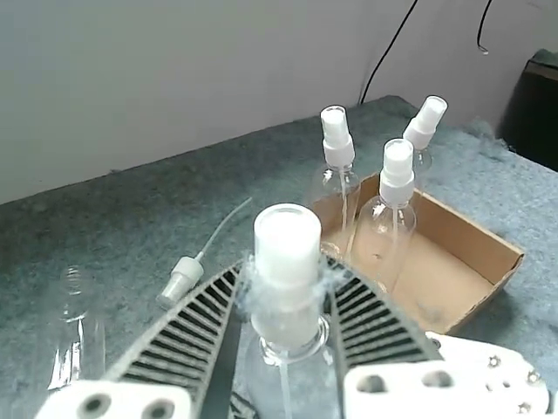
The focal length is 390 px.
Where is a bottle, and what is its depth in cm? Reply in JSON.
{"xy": [386, 224], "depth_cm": 32.7}
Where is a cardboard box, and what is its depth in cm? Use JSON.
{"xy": [458, 264], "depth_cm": 43.0}
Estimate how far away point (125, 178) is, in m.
0.550
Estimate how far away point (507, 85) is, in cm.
102.3
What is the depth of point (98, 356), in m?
0.335
